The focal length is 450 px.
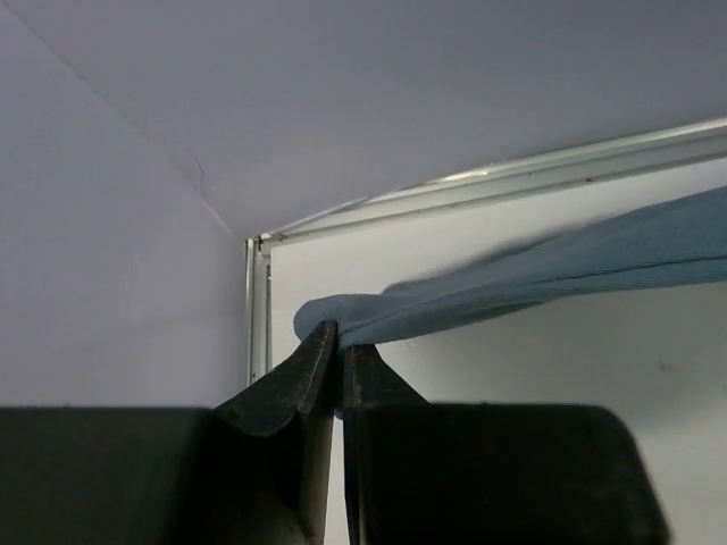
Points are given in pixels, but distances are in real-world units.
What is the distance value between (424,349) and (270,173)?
0.31 meters

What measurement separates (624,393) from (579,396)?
0.05 m

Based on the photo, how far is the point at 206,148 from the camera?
533mm

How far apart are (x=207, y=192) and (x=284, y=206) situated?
0.11 meters

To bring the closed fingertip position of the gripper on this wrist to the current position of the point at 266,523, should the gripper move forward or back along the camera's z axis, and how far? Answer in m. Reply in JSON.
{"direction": "back", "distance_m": 0.097}

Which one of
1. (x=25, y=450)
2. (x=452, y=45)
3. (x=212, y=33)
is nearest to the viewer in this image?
(x=25, y=450)

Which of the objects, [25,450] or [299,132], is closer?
[25,450]

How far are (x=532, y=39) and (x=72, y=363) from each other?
521 mm

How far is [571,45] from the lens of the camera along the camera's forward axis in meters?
0.45

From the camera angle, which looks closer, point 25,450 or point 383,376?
point 25,450

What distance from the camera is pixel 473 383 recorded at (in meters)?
0.54

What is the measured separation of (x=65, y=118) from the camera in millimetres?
400

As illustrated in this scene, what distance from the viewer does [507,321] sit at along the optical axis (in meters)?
0.56

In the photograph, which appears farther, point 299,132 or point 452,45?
point 299,132

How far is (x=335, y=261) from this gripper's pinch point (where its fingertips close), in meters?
0.51

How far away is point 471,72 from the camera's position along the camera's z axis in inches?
18.53

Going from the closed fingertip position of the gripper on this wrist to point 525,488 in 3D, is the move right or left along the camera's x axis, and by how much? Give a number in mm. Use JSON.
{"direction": "right", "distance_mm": 17}

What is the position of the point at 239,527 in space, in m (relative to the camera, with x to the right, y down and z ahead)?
(-0.011, 0.023, 0.042)

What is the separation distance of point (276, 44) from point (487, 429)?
1.502 feet

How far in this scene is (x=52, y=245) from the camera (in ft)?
1.20

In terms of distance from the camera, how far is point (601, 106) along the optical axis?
0.54 meters

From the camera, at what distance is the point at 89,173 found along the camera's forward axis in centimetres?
41.9

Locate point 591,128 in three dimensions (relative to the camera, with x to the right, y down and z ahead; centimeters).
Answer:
(30.5, -19.8, 57.7)

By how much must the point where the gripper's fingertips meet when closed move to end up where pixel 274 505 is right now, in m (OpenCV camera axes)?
(-0.005, 0.012, -0.093)

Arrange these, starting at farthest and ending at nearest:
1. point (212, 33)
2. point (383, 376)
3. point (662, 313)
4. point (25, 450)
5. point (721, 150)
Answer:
point (721, 150) → point (662, 313) → point (212, 33) → point (383, 376) → point (25, 450)

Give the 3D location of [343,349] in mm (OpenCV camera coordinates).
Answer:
(-4, 18, 116)

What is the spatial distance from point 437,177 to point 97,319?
465mm
